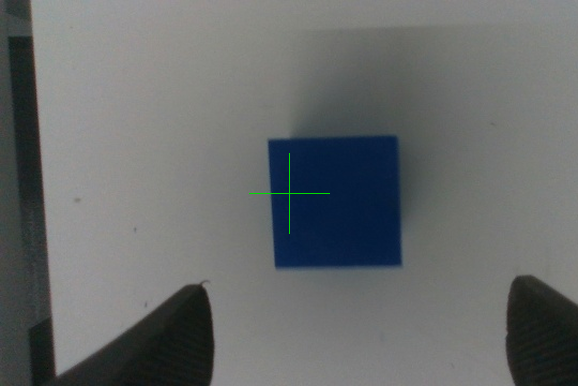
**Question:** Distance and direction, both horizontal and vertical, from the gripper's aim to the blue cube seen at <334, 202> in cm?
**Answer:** 0.7 centimeters to the left, then 0.2 centimeters up

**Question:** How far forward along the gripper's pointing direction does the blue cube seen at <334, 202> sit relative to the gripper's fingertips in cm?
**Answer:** 7.3 centimeters

